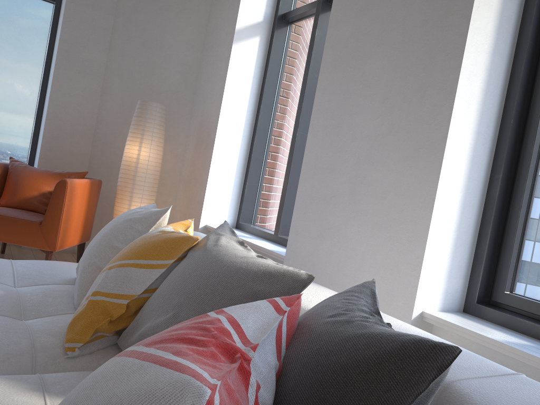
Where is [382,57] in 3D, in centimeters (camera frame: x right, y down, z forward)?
(57, -73, 236)

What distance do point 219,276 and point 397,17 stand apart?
5.72ft

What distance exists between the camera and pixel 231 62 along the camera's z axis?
3.90 meters

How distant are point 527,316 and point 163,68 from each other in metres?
3.75

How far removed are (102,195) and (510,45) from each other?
3.80 metres

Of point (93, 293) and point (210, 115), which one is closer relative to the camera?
point (93, 293)

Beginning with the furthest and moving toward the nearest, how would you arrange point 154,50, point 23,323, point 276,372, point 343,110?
1. point 154,50
2. point 343,110
3. point 23,323
4. point 276,372

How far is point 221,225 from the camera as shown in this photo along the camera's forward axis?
1.52 meters

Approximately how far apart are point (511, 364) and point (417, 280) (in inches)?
17.9

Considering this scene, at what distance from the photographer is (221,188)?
157 inches

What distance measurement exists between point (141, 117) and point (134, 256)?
2.78 meters

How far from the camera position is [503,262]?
2.12 m

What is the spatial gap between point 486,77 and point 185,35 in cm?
317

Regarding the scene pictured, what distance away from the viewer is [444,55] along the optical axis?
6.68 ft

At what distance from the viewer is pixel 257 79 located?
13.3 feet

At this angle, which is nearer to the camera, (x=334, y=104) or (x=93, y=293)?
(x=93, y=293)

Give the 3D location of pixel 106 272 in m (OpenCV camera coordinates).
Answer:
(-0.52, 0.22, 1.49)

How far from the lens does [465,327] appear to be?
1.85m

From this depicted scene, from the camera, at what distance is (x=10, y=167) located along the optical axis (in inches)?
152

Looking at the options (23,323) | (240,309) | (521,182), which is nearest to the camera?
(240,309)

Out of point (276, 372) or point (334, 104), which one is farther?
point (334, 104)

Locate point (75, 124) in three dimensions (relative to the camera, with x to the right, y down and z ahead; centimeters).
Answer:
(-190, -76, 458)

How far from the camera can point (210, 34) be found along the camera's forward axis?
4.32 metres
